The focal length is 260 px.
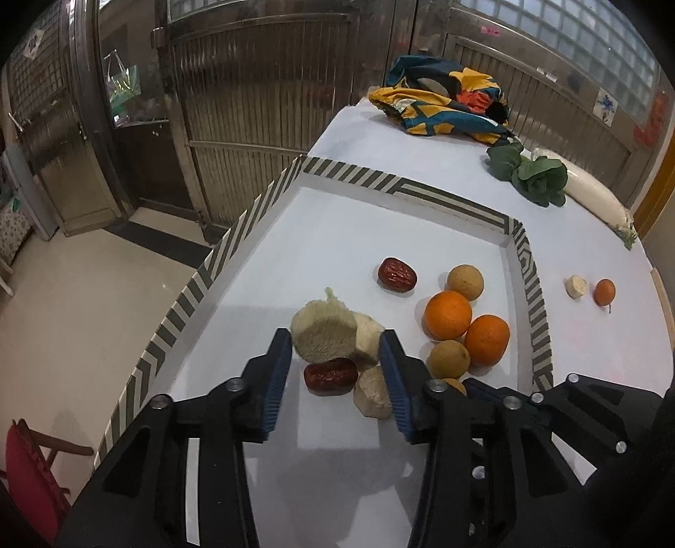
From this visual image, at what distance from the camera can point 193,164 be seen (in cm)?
86.5

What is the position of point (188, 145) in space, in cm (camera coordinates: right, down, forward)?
(-55.8, -49.8, 79.0)

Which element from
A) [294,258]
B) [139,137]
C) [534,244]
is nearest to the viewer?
[294,258]

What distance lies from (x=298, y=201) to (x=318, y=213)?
26 mm

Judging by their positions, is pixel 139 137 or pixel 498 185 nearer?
pixel 498 185

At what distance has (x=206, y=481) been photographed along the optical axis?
0.132 ft

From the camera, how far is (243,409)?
7.1cm

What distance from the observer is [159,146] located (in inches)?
37.30

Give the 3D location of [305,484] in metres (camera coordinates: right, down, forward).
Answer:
(-0.015, 0.108, 0.101)

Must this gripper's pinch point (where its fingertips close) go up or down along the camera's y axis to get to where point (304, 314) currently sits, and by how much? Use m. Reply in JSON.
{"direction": "up", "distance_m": 0.018}

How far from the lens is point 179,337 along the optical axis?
0.410 ft

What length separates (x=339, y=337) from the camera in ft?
0.368

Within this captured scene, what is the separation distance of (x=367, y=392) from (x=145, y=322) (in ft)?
3.952

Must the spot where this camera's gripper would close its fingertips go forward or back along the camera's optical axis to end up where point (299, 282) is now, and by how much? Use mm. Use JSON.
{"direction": "forward", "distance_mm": 48}

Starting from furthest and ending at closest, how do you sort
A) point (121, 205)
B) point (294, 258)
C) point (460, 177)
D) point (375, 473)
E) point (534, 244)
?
point (121, 205) → point (460, 177) → point (534, 244) → point (294, 258) → point (375, 473)

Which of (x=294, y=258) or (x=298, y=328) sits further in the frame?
(x=294, y=258)

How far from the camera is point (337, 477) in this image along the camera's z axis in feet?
0.345

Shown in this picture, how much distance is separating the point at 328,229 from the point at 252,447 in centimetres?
17.0

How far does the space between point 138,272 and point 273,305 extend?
135.6cm

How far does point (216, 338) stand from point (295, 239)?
97 millimetres

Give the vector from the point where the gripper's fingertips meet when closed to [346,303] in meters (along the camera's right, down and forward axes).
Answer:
(0.009, -0.016, 0.041)

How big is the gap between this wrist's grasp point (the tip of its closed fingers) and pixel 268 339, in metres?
0.045

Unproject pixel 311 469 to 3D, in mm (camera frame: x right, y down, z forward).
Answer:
(-12, 101, 107)

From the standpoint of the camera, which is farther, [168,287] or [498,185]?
[168,287]

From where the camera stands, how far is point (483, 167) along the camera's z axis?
330mm

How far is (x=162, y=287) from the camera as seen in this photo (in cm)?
105.1

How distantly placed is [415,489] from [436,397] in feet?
0.275
